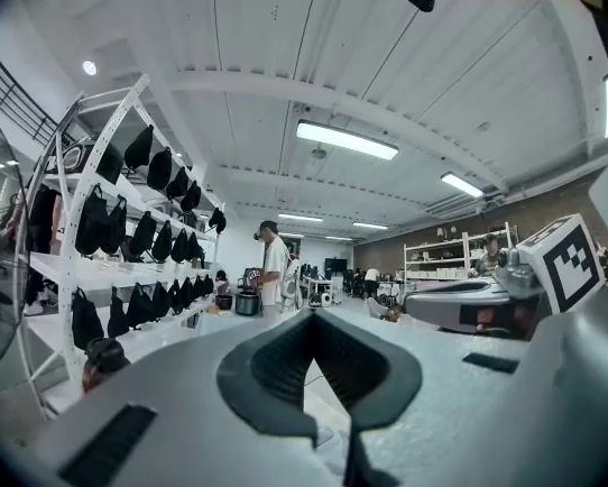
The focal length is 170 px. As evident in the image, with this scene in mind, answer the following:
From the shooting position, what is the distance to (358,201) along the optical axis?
4.025m

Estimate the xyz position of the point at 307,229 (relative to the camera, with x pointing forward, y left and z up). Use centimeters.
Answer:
(546.7, -12.7, 45.3)

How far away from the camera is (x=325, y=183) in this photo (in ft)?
11.077

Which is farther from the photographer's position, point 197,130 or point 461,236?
point 461,236

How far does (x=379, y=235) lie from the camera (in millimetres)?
5556

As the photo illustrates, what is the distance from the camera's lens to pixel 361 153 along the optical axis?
7.602ft

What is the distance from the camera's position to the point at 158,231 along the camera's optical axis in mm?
1019

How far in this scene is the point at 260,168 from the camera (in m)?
3.027

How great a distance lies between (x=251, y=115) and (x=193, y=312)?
2354mm

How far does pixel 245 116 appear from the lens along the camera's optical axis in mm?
1744

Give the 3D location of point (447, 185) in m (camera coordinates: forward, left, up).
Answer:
(2.764, -3.002, 1.146)

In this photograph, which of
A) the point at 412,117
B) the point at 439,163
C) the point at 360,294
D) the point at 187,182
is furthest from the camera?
the point at 360,294

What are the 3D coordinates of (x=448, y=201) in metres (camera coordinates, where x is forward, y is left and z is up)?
(3.187, -3.420, 0.923)

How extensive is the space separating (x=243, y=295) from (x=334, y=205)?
3.509 meters

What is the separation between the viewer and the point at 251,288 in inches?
71.31

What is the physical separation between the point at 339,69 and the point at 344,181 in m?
2.264

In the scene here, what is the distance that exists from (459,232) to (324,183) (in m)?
3.504

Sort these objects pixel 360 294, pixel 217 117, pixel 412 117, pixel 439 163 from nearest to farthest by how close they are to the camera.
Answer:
pixel 412 117
pixel 217 117
pixel 439 163
pixel 360 294

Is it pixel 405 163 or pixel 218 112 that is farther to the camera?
pixel 405 163

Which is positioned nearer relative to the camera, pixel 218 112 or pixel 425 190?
pixel 218 112

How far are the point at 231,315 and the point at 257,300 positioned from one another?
0.310 metres

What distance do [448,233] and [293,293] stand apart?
424.9 cm

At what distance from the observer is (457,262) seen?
10.416 ft
